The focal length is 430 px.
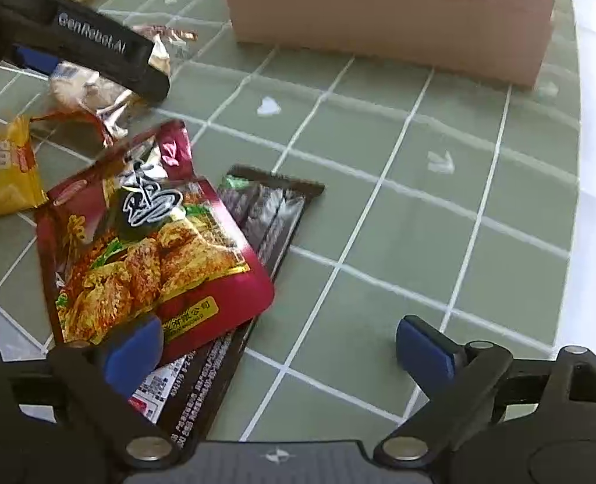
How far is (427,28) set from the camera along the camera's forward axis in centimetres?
22.4

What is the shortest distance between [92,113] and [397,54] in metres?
0.186

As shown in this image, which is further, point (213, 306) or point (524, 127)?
point (524, 127)

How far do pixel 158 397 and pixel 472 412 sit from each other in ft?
0.410

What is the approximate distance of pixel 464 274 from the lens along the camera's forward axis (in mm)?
176

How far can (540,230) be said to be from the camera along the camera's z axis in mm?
183

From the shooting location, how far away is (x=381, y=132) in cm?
22.0

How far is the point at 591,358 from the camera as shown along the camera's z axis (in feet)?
0.262

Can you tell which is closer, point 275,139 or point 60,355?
point 60,355

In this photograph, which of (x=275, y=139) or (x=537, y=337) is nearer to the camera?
(x=537, y=337)

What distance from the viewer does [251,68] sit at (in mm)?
256

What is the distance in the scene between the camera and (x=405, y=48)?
0.240 meters

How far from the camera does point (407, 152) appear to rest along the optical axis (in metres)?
0.211

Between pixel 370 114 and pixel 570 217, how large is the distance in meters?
0.120

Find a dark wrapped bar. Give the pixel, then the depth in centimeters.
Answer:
(266, 210), 19.7 centimeters

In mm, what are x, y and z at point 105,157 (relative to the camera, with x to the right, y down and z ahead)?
(-105, -45, 216)

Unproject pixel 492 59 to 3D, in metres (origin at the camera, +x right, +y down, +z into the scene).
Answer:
(0.118, -0.108, 0.226)

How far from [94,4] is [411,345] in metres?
0.403

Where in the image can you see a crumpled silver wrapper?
(97, 88)

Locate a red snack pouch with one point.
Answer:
(151, 255)
